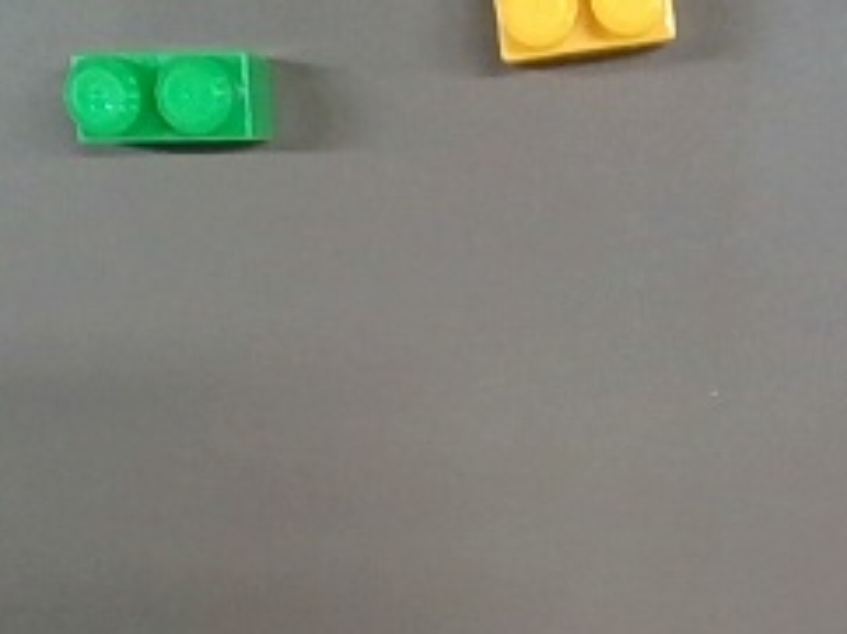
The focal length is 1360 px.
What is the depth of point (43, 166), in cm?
52.3
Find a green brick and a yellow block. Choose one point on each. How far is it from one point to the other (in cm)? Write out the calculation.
Green brick: pixel (131, 96), depth ≈ 46.8 cm
Yellow block: pixel (607, 5), depth ≈ 47.2 cm
Gap across the image ≈ 16.8 cm
Depth gap = 47.2 - 46.8 = 0.4 cm
Total distance = sqrt(gap across the image^2 + depth gap^2) = sqrt(16.8^2 + 0.4^2) = 16.8 cm
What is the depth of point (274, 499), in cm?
55.2
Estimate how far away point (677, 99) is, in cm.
51.9
